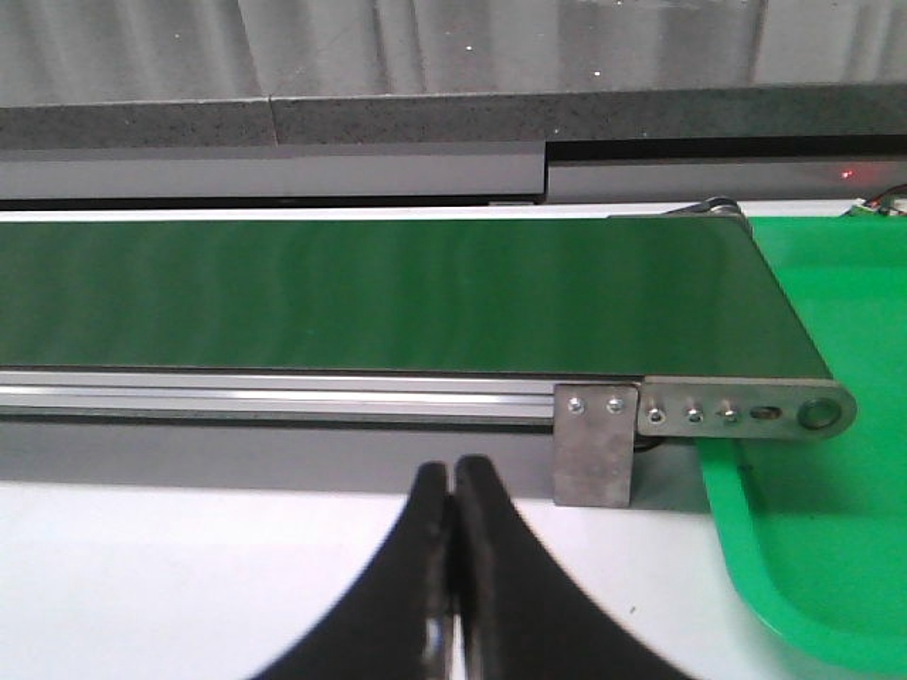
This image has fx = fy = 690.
Question: Which side, left or right, should the arm veer to avoid clipping the metal bracket?
[a] left
[b] right
Answer: [a]

Question: To look directly at the metal bracket, should a person sharing the camera's viewpoint turn left or right?
[a] right
[b] left
Answer: [a]

